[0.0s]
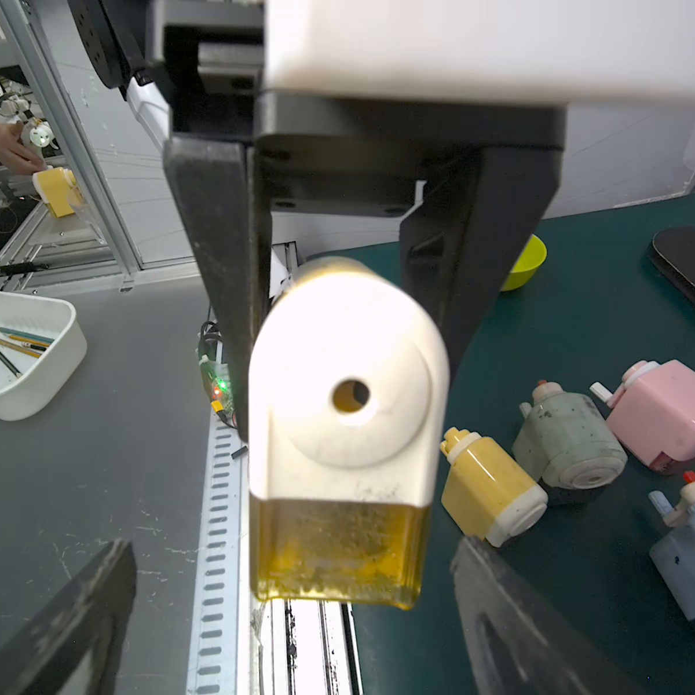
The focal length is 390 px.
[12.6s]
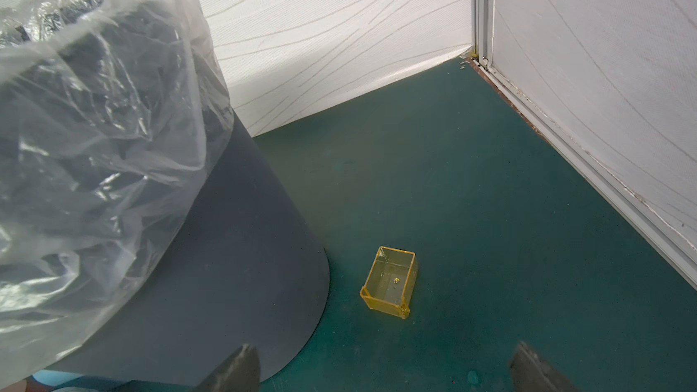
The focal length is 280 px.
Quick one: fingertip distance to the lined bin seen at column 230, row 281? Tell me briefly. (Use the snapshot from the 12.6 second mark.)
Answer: Looks like 154 millimetres.
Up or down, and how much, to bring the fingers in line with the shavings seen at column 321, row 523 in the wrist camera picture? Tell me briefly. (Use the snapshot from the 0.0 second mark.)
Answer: Around 6 millimetres up, I think.
